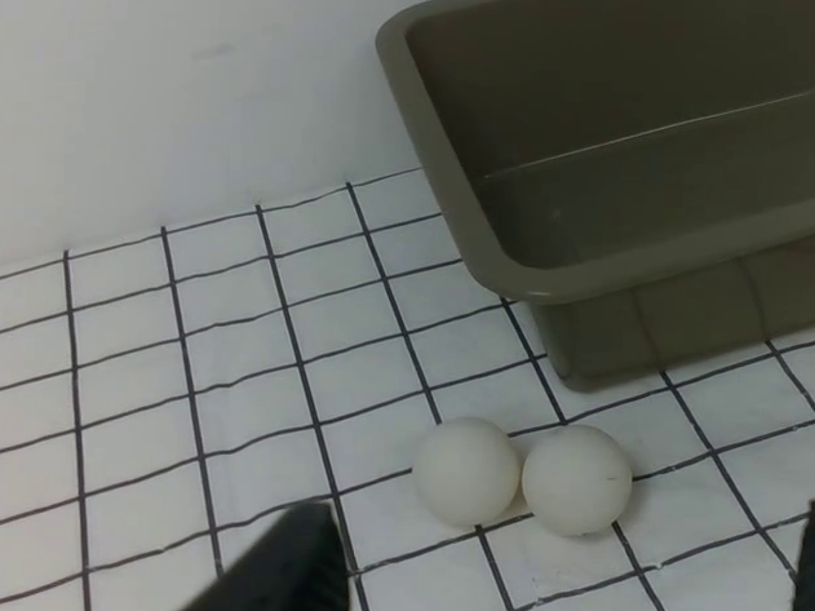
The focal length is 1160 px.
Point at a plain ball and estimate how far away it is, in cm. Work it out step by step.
Position in the image: (576, 469)
Opposite edges: (533, 512), (623, 451)
Apparent size = √((623 − 533)² + (512 − 451)²) = 109 px
Actual size ≈ 4.0 cm
Distance from the camera = focal length × actual size / apparent size = 1160 × 4.0 / 109 = 42.6 cm
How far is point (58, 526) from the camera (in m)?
0.46
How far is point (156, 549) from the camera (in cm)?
44.9
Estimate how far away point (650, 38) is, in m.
0.58
